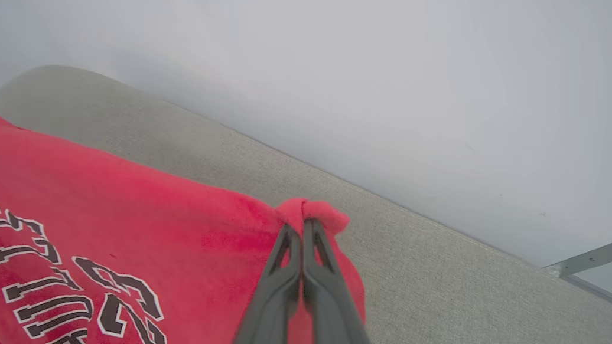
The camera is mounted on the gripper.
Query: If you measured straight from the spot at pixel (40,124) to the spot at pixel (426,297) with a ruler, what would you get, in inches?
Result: Approx. 24.6 in
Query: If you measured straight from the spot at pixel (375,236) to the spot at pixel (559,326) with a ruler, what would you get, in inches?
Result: Approx. 7.8 in
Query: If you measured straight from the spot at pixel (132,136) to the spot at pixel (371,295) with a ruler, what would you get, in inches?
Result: Approx. 15.9 in
